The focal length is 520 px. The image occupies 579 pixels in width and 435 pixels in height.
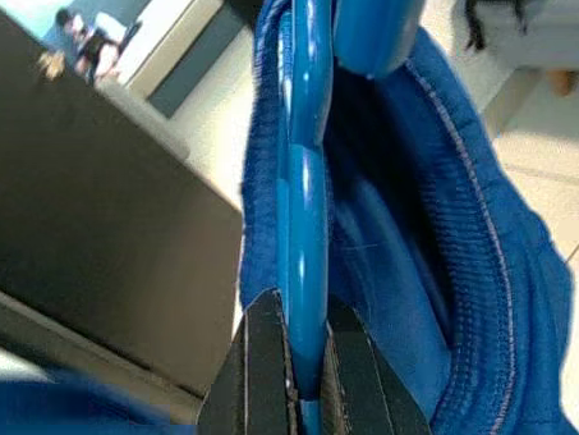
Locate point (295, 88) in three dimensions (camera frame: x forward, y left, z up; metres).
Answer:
(0.088, -0.001, 0.022)

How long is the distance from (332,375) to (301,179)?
0.032 metres

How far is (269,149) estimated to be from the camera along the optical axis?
141mm

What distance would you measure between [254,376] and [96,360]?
3.445 feet

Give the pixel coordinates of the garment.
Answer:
(424, 319)

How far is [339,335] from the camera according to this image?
0.276 ft

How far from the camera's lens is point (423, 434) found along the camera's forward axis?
0.237ft

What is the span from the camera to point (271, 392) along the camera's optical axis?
0.075 meters

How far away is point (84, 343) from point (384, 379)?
3.512ft

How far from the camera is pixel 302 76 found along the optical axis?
0.284 feet

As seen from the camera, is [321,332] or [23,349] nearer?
[321,332]

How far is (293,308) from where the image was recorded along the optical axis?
0.086 meters

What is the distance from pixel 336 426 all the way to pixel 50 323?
1.051 m

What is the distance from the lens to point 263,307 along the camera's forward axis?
0.299ft

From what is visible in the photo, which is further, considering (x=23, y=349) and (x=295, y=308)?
(x=23, y=349)

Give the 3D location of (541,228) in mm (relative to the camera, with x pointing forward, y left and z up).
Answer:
(155, -72, -3)

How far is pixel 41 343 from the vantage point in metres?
0.933
